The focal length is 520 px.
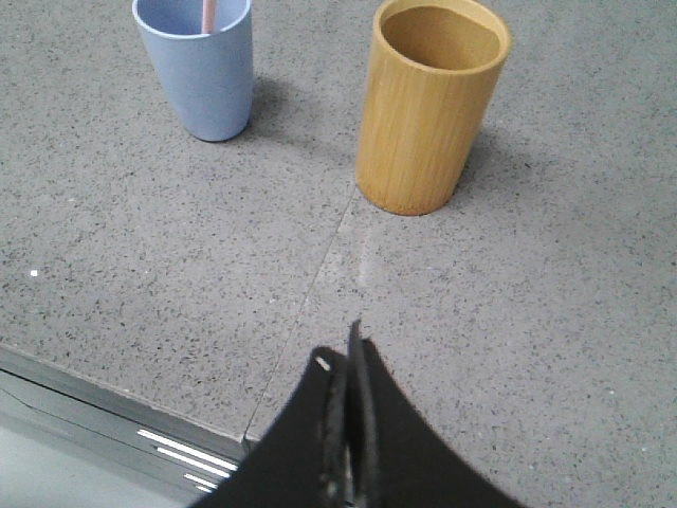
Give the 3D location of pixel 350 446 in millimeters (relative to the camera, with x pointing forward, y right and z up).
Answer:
(99, 3, -39)

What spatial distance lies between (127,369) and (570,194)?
347mm

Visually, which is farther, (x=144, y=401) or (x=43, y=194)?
(x=43, y=194)

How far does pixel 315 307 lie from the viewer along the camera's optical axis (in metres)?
0.348

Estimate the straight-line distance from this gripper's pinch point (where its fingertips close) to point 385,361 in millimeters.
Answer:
219

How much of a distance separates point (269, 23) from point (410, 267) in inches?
12.03

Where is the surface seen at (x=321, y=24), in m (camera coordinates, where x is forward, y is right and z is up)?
(0.526, -0.014, 0.218)

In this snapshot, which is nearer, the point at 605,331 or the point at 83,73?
the point at 605,331

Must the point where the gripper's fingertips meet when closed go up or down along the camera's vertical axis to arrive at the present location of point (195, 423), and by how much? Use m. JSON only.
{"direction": "down", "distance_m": 0.074}

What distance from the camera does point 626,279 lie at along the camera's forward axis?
0.371m

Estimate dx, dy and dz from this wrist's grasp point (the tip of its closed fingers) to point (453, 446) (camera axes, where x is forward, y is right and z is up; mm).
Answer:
(187, 65, -86)

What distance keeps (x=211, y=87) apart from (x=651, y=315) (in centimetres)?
34.1

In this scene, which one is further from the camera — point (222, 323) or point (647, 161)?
point (647, 161)

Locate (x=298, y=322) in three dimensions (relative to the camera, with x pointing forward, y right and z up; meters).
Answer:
(0.342, -0.024, -0.053)

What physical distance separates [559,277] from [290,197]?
0.668 ft

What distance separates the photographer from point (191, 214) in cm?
38.7

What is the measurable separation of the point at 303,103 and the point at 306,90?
17 millimetres

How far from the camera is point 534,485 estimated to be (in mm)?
293

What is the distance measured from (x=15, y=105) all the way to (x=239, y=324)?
11.23 inches

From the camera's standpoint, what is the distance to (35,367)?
337mm

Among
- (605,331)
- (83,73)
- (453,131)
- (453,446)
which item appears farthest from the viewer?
(83,73)

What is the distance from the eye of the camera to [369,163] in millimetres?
372

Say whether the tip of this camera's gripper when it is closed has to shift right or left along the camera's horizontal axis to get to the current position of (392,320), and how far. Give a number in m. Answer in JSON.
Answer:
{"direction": "right", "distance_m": 0.035}

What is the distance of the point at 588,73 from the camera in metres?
0.501

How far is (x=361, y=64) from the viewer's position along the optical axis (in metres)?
0.494

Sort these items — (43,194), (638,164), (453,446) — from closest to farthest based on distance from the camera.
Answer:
(453,446) < (43,194) < (638,164)

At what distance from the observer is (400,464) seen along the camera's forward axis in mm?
70
